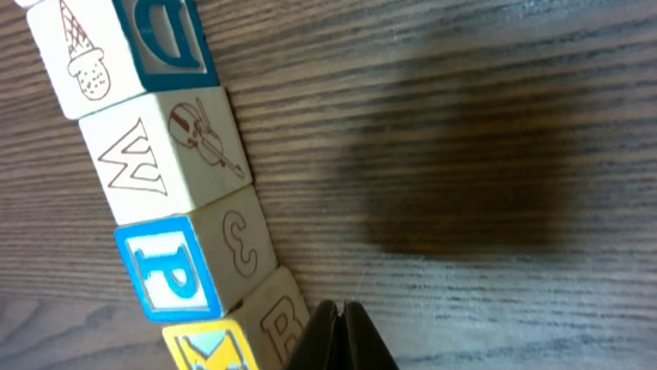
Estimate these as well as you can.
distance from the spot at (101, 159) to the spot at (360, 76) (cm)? Approximately 7.3 cm
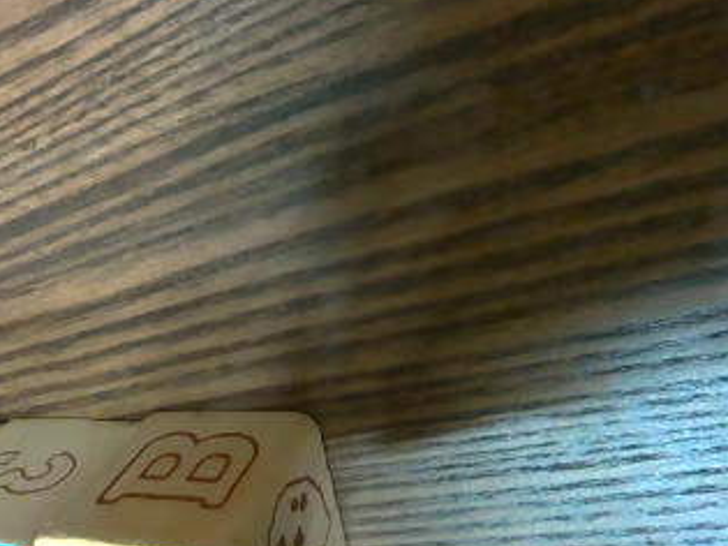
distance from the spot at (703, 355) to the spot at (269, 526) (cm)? Approximately 5.7 cm
